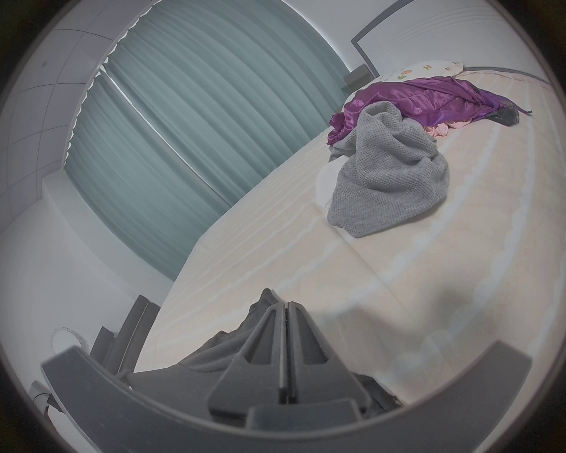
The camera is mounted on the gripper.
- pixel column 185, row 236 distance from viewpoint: 5.2 feet
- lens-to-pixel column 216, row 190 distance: 4.5 feet
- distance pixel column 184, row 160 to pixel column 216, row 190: 1.4 feet
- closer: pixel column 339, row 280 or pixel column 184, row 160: Pixel column 339, row 280
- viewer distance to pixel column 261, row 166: 4.3 feet
